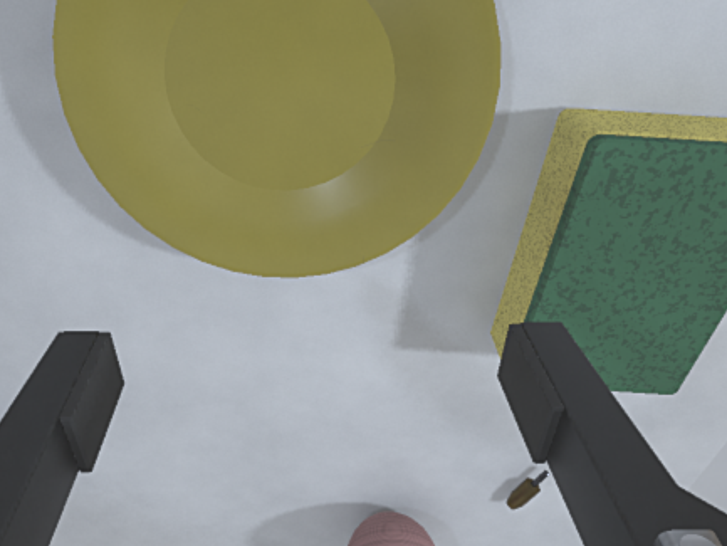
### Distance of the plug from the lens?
318 millimeters from the camera.

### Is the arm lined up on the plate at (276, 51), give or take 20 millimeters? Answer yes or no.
No.

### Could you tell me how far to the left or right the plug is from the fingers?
Should be 130 millimeters to the right.

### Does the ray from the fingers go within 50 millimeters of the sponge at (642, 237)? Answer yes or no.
No.

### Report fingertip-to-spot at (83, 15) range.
Roughly 139 millimeters.

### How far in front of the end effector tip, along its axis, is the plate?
119 millimeters more.

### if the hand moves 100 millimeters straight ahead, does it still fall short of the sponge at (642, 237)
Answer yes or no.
No.

